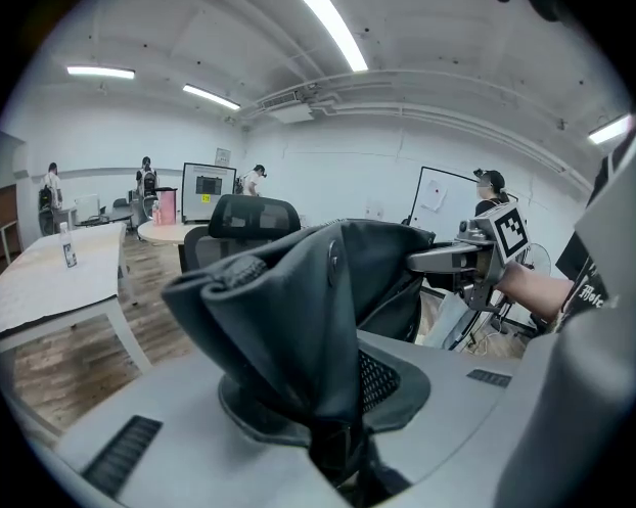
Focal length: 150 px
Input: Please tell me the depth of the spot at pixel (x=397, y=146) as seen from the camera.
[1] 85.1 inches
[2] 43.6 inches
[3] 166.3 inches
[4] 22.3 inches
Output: [1]
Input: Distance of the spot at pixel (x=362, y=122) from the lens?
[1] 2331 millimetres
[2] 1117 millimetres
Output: [1]
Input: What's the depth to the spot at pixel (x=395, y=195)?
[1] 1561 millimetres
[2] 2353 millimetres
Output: [2]
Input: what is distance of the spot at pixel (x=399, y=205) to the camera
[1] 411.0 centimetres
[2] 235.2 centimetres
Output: [2]
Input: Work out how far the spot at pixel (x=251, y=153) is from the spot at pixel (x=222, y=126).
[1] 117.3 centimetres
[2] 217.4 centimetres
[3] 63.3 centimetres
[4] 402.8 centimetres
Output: [1]
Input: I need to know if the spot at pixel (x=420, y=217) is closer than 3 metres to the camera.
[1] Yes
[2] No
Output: [1]
